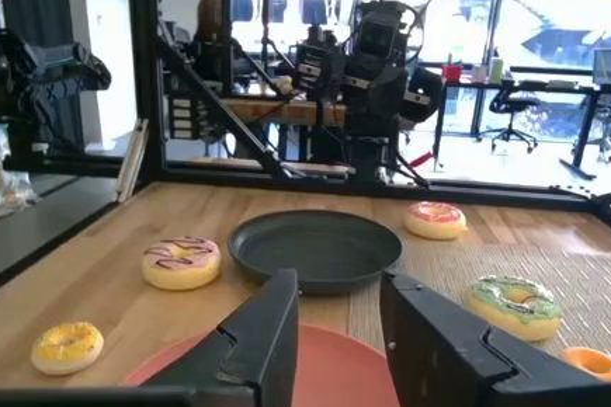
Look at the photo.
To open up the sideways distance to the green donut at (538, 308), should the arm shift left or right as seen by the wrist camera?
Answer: Left.
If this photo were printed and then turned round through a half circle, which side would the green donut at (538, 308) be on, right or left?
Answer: Left.
